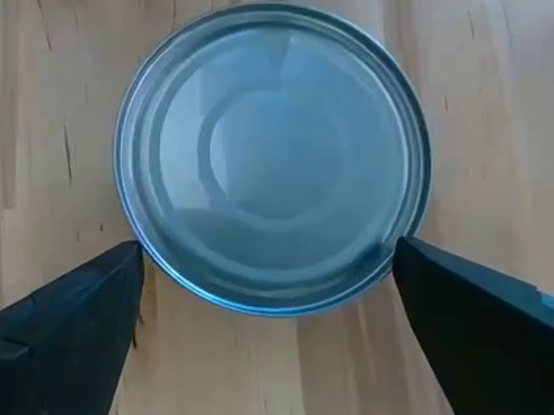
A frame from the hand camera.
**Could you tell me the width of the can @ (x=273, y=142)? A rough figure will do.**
My estimate is 3 inches.

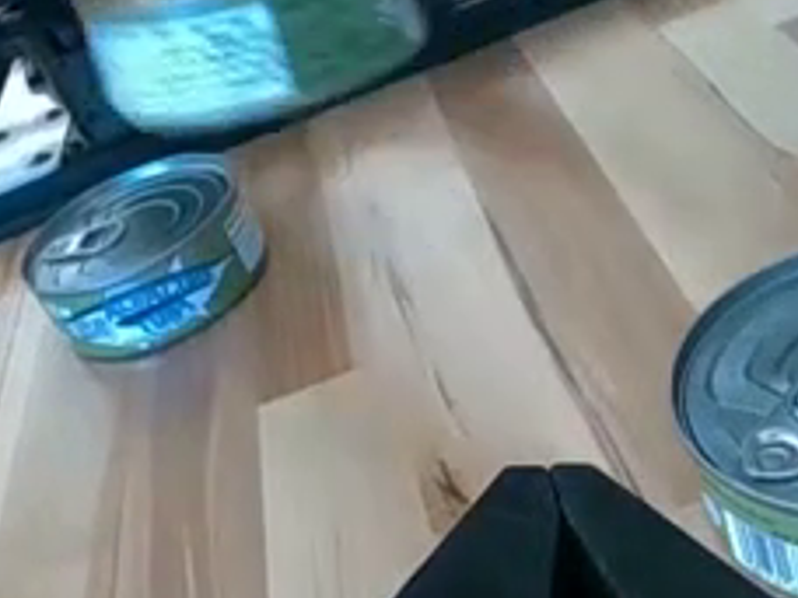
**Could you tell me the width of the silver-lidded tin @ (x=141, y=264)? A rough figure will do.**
My estimate is 3 inches.

